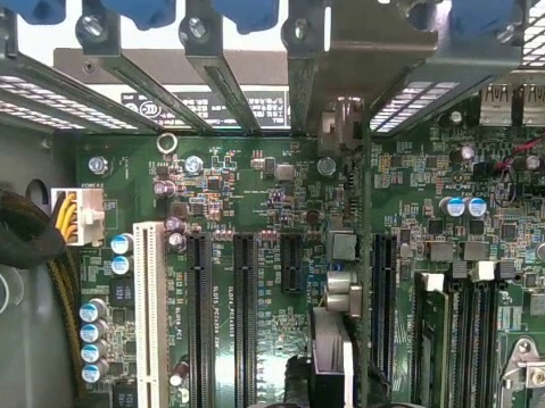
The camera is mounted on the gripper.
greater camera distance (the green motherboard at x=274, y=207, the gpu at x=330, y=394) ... green motherboard
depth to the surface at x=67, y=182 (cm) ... 20.9
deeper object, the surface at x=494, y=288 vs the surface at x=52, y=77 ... surface at x=494, y=288
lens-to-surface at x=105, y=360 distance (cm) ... 20.1
